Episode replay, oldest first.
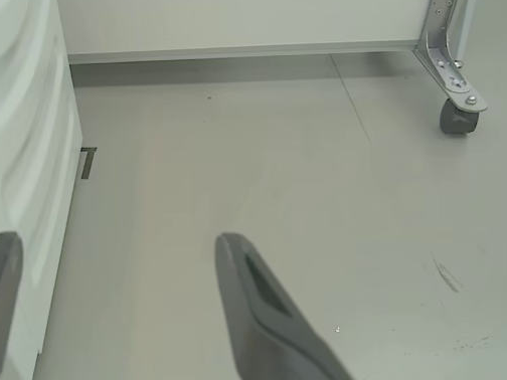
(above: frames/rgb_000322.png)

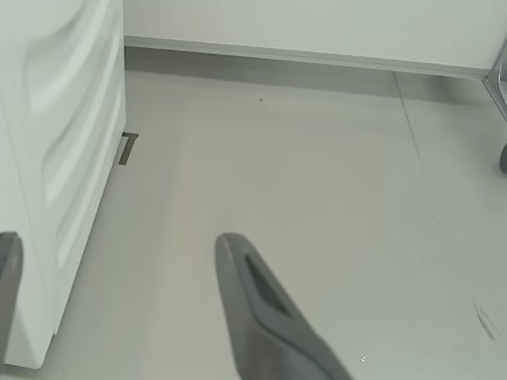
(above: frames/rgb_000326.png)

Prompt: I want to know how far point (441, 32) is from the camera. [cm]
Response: roughly 88 cm

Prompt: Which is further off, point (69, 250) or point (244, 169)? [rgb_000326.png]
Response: point (244, 169)

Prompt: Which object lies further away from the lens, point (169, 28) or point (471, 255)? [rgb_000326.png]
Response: point (169, 28)

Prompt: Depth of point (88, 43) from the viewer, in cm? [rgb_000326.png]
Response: roughly 51 cm

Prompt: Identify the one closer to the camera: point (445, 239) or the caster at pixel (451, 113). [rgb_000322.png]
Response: point (445, 239)

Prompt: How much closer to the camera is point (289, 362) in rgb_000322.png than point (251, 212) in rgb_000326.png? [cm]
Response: 63 cm

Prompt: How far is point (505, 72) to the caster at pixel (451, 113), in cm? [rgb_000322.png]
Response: roughly 24 cm

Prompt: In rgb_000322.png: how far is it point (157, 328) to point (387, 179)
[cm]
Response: roughly 40 cm

